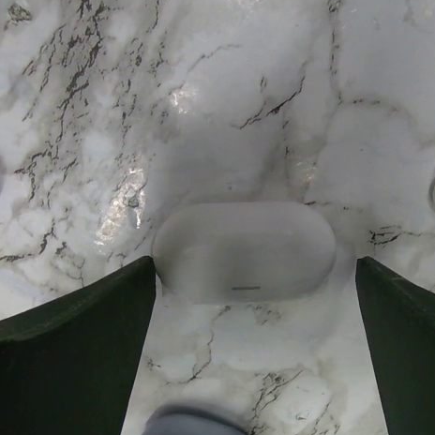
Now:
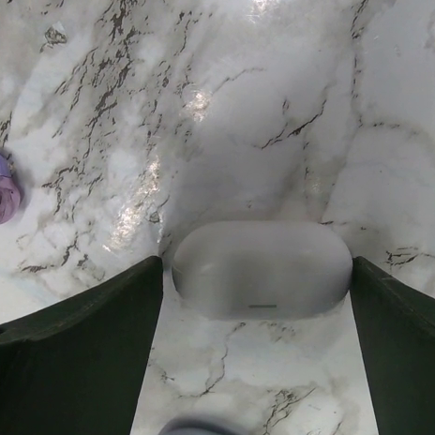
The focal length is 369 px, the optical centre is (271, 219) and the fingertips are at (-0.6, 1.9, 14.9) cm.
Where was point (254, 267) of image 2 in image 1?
[235, 248]
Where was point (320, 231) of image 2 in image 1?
[303, 211]
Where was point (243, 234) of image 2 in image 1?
[223, 216]
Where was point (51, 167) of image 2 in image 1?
[22, 152]
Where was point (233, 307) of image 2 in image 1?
[217, 290]
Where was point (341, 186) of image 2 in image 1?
[322, 165]
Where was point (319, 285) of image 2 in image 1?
[303, 266]
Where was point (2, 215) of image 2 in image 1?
out of view
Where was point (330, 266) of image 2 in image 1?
[314, 247]
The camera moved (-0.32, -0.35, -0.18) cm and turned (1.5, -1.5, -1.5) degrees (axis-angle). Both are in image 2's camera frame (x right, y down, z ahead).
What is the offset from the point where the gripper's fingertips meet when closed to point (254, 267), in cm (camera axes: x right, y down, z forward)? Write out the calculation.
In image 1: (235, 248)
Lens distortion: small
Corrected for the turn = (235, 248) rotated by (-1.5, 1.5, 1.5) degrees = (244, 257)
Disparity in x = 244 - 254 = -10 px
Pixels from centre = 244 - 271 = -27 px
Depth = (focal length * move right - pixels from centre * move ahead) / disparity = (369 * (-0.32) - (-27) * (-0.18)) / (-10) = (-118.08 - 4.86) / (-10) = -122.94 / (-10) = 12.3 cm
Right of the camera = (x - centre x) * depth / focal length = (254 - 271) * 12.3 / 369 = -0.6 cm
Down from the camera = (y - centre y) * depth / focal length = (267 - 219) * 12.3 / 369 = 1.6 cm
From the fingertips = (right, down, depth) - fingertips = (-0.6, 1.6, 12.3) - (-0.6, 1.9, 14.9) = (0.0, -0.3, -2.6) cm
Between the fingers? no
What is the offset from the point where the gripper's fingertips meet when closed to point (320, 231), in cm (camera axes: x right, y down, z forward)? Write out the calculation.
In image 1: (303, 211)
Lens distortion: small
Corrected for the turn = (303, 211) rotated by (-1.5, 1.5, 1.5) degrees = (313, 222)
Disparity in y = 222 - 231 = -9 px, too small to triangulate
Depth by eye ~ 13.6 cm
Right of the camera = (x - centre x) * depth / focal length = (320 - 271) * 13.6 / 369 = 1.8 cm
Down from the camera = (y - centre y) * depth / focal length = (231 - 219) * 13.6 / 369 = 0.4 cm
From the fingertips = (right, down, depth) - fingertips = (1.8, 0.4, 13.6) - (-0.6, 1.9, 14.9) = (2.4, -1.5, -1.3) cm
Between the fingers? no
